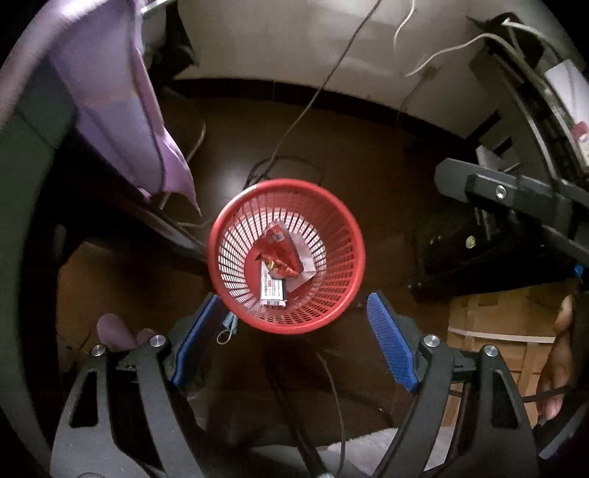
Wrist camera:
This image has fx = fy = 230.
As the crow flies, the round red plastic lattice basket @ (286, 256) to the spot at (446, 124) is 40.1 in.
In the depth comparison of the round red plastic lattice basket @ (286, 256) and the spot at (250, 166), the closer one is the round red plastic lattice basket @ (286, 256).
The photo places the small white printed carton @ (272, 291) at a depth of 15.3 in.
